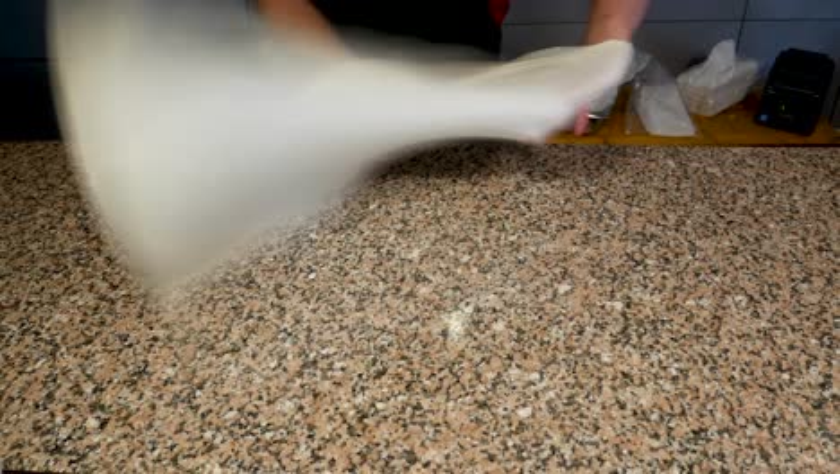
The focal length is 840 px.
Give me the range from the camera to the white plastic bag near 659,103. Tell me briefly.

About 1.46 metres from the camera.

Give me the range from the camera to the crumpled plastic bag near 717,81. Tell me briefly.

About 1.50 metres from the camera.

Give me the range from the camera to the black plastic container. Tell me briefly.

About 1.38 metres from the camera.

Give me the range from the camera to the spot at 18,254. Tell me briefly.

About 0.99 metres from the camera.

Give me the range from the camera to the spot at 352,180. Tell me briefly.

About 1.09 metres from the camera.

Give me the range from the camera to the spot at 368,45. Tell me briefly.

About 1.22 metres from the camera.

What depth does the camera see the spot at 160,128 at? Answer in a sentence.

Its depth is about 1.14 metres.

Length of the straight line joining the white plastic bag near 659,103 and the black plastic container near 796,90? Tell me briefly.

0.22 metres or so.

